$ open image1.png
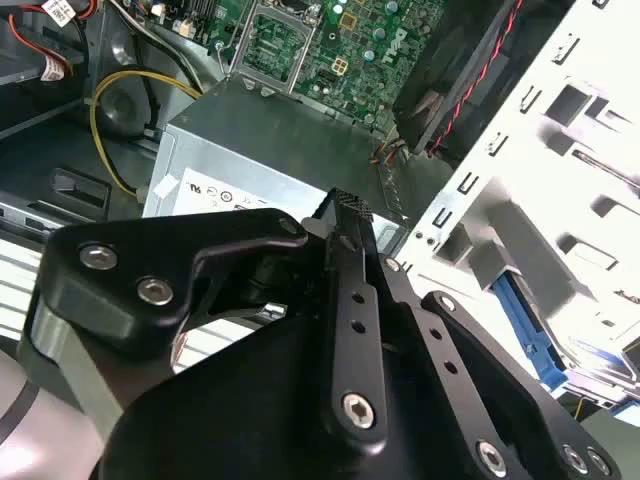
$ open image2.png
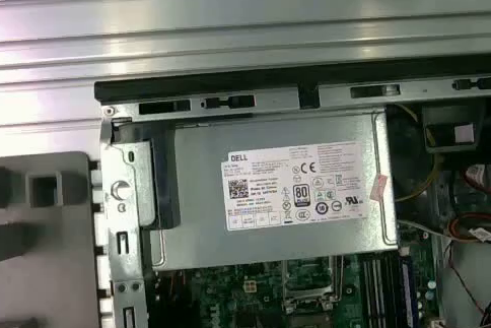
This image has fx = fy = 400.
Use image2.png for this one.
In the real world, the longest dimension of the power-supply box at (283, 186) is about 11.6 cm.
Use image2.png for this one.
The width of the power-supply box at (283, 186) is 7.9 cm.
